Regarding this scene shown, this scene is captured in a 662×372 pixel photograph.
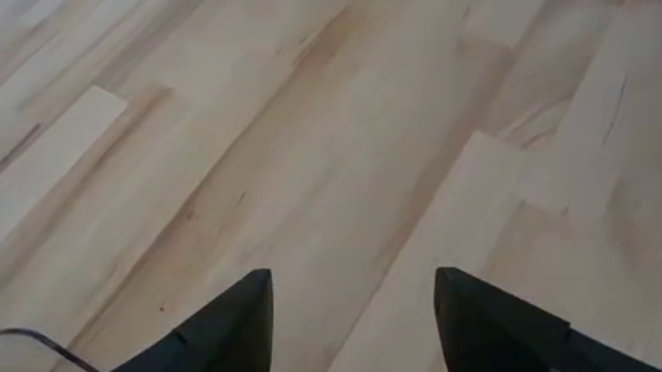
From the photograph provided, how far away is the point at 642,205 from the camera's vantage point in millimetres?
300

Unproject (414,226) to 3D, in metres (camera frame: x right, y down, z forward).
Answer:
(0.051, 0.026, 0.301)

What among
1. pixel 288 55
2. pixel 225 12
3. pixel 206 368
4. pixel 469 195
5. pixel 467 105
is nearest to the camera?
pixel 206 368

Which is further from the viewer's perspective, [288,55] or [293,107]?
[288,55]

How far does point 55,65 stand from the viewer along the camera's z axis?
15.20 inches

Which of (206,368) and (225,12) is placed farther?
(225,12)

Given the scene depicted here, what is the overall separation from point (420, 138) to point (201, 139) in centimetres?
15.4

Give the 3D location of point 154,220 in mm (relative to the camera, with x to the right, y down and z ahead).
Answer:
(-118, 23, 313)

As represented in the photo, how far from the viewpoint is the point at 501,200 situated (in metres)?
0.31

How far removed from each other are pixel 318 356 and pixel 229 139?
0.16 meters

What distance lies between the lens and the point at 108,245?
0.31 m

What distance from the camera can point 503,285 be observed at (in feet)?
0.92

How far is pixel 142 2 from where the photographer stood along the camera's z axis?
16.32 inches

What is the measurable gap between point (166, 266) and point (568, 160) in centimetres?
26.7

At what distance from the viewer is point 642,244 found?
0.29 meters

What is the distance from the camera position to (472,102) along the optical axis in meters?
0.34

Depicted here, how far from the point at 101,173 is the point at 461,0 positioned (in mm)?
306

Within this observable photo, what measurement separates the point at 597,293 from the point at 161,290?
0.26m

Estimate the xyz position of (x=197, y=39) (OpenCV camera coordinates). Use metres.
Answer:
(-0.109, -0.119, 0.389)

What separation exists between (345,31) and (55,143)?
0.24 m

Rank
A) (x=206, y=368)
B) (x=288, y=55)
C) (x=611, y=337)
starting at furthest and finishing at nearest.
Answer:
(x=288, y=55)
(x=611, y=337)
(x=206, y=368)

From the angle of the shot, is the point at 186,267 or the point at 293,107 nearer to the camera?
the point at 186,267

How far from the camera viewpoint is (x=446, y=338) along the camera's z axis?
9.7cm
